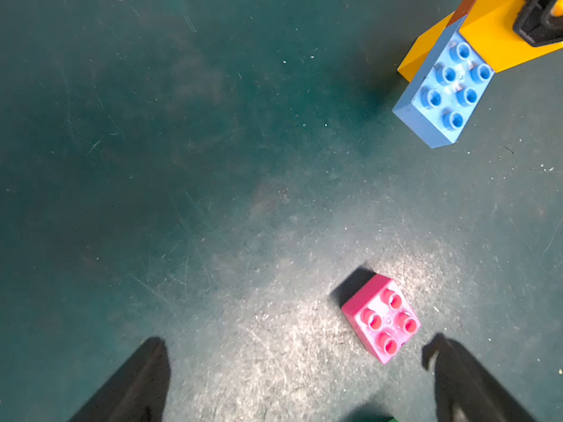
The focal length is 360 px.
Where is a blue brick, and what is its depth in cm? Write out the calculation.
Position in the image: (439, 101)
Edge pixels: (421, 66), (476, 102)
Size in pixels = √((476 − 421)² + (102 − 66)²) = 66 px
Actual size ≈ 3.3 cm
Depth = focal length × actual size ÷ size in pixels = 360 × 3.3 ÷ 66 = 18.0 cm
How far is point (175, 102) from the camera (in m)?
0.199
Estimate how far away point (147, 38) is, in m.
0.199
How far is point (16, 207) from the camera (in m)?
0.172
